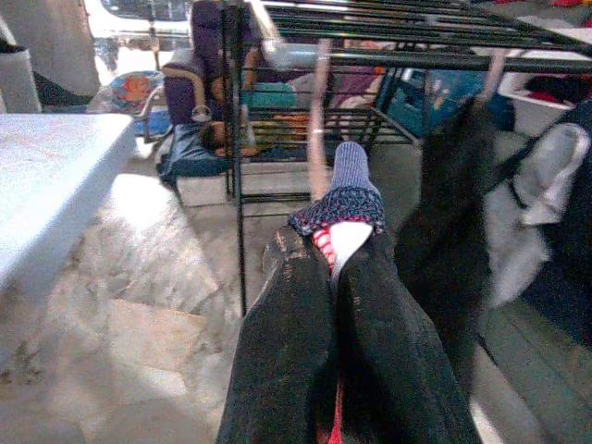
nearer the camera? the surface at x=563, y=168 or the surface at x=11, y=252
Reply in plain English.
That would be the surface at x=11, y=252.
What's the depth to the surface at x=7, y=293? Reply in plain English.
23.4 centimeters or so.
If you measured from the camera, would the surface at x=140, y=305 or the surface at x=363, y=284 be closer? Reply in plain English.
The surface at x=363, y=284 is the nearer one.
